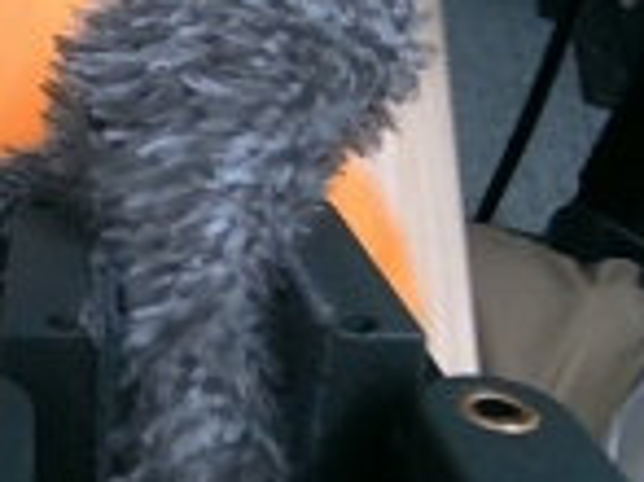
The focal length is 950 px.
Q: Is the surface at (146, 230) in excess of 1.5in from the lens? Return a boolean.
A: true
Q: Is the surface at (628, 409) in excess of 20in from the lens? Return a boolean.
A: false
Q: Is the surface at (462, 146) in excess of 100in from the lens? Return a boolean.
A: false
Q: Is the surface at (466, 63) in excess of 20in from the lens? Return a boolean.
A: true
